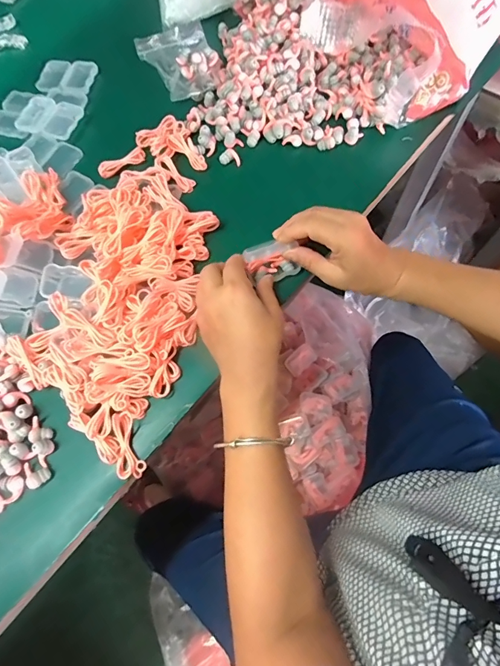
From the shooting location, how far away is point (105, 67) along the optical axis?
0.545m

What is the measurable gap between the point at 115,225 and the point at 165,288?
0.276 feet

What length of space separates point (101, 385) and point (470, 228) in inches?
35.31

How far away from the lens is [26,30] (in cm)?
59.6

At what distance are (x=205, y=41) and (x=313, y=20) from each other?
15.7 centimetres

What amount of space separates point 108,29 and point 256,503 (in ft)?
2.238

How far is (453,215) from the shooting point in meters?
0.890

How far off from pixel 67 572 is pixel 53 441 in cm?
80.5

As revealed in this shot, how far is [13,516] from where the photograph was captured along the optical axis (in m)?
0.342

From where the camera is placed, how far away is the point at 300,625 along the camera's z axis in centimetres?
27.5

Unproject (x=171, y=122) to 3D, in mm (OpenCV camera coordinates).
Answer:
(-98, -265, 489)

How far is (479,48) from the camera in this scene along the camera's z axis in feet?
1.467

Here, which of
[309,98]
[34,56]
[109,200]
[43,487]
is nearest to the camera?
[43,487]

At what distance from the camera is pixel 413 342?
2.244 feet

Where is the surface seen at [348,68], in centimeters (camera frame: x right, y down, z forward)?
(12.9, -34.7, 51.0)

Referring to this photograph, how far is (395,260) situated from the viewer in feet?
1.223

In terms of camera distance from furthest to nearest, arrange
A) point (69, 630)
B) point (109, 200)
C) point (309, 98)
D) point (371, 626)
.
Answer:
point (69, 630) > point (309, 98) > point (109, 200) > point (371, 626)

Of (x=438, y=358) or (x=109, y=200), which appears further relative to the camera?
(x=438, y=358)

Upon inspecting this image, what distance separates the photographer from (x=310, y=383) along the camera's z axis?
65.9 cm

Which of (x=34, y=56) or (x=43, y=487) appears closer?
(x=43, y=487)

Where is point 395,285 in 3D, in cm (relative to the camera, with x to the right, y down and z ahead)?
(13.9, -4.5, 37.2)

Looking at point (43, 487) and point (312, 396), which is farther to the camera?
point (312, 396)

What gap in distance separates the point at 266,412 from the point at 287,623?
0.146 m
